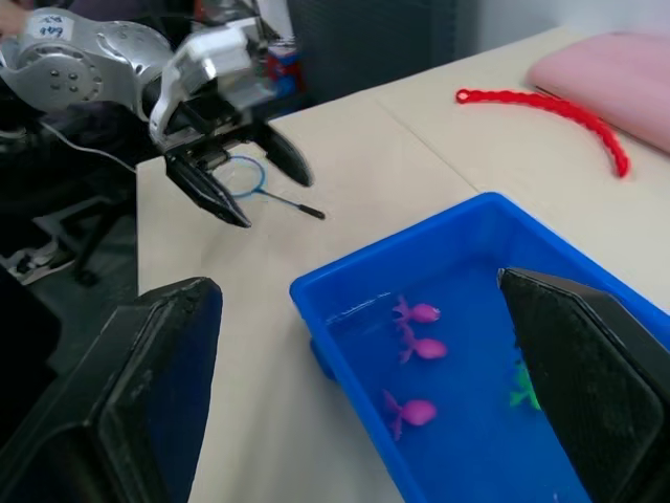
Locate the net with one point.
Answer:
(291, 204)

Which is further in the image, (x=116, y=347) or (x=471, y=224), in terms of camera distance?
(x=471, y=224)

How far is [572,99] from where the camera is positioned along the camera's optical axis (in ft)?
1.812

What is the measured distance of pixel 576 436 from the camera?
0.071 metres

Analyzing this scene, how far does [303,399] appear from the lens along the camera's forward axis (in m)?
0.313

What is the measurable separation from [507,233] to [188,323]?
31.6cm

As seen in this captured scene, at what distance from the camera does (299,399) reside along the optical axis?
1.029 feet

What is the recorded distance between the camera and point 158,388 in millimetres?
61

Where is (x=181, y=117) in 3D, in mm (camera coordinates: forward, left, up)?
(299, 112, 95)

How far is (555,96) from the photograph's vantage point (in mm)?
585

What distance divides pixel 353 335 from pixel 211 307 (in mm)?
252

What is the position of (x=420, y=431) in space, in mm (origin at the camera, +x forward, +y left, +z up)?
(275, -57, -123)

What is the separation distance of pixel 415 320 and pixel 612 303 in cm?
27.1

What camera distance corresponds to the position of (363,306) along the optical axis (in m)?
0.346

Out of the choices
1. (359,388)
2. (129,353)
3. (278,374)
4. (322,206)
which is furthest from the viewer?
(322,206)

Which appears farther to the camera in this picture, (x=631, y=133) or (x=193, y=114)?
(x=631, y=133)

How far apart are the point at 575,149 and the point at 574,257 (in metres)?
0.291

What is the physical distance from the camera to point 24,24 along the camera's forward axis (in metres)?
0.296
